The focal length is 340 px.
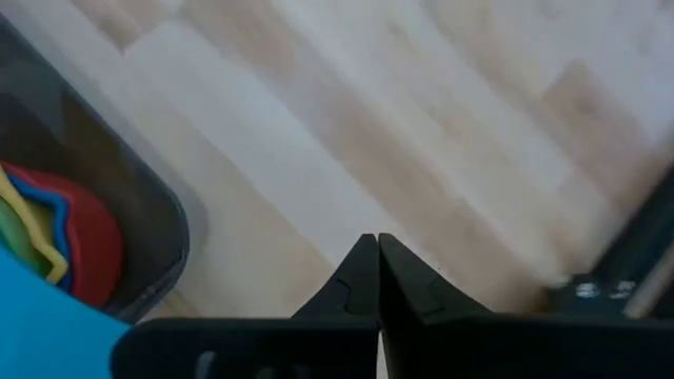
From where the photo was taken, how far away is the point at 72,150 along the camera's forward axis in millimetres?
174

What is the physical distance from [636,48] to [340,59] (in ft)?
0.72

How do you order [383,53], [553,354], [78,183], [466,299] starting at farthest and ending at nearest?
[383,53], [78,183], [466,299], [553,354]

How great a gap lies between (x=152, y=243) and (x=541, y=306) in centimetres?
23.8

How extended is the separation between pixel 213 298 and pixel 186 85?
117 mm

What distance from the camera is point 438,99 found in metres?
0.21

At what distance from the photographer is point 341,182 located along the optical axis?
200 millimetres

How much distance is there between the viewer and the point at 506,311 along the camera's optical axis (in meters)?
0.21

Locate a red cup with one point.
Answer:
(91, 247)

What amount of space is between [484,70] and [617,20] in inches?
4.59

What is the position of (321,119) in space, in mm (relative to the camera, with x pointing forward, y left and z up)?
(199, 11, 42)

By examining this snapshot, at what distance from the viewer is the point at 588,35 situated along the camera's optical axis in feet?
0.78

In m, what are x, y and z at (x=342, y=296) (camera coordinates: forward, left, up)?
(0.066, -0.001, -0.020)

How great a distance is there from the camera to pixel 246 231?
0.19 m

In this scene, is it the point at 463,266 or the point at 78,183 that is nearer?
the point at 78,183

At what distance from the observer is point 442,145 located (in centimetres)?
21.3

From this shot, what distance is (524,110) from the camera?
0.23 meters

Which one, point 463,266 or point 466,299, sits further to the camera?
point 463,266
